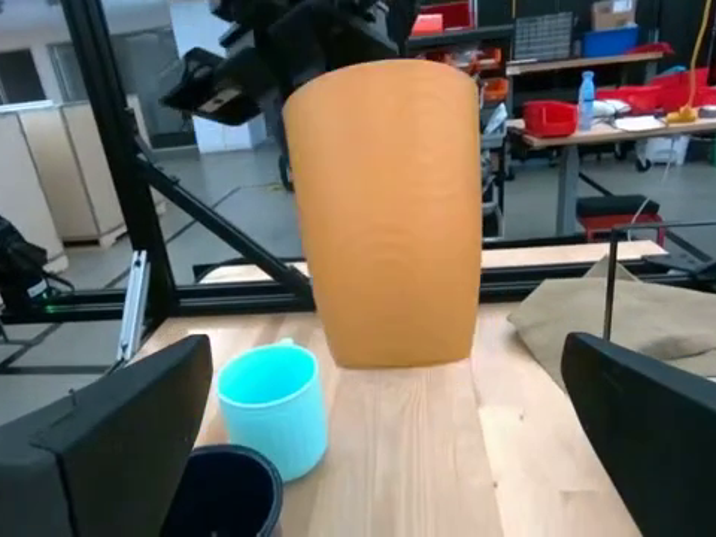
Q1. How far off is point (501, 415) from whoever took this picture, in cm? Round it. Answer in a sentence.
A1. The distance from the camera to point (501, 415) is 45 centimeters.

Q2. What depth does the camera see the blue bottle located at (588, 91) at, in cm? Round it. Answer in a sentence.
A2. The estimated depth of the blue bottle located at (588, 91) from the camera is 211 centimeters.

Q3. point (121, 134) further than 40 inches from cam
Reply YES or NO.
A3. NO

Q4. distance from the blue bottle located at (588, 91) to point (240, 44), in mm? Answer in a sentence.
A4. A string stretched from the blue bottle located at (588, 91) to point (240, 44) would measure 2256 millimeters.

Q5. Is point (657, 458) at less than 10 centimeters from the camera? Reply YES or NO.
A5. YES

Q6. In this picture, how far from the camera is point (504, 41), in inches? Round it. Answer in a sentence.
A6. Looking through the camera, point (504, 41) is about 79 inches away.

